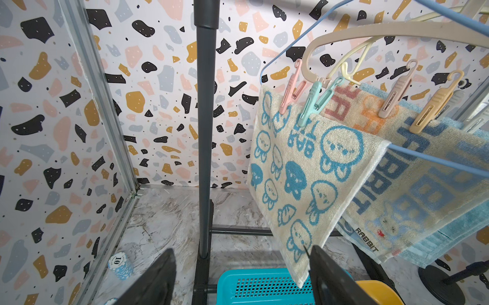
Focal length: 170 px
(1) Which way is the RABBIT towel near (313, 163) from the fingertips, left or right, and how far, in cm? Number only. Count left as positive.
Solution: -9.5
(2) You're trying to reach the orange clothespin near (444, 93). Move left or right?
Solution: right
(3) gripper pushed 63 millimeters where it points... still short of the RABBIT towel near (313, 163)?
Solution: yep
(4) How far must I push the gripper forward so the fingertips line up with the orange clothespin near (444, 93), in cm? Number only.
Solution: 16.9
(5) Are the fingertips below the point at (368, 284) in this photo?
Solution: nope
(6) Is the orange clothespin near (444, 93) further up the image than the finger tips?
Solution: yep
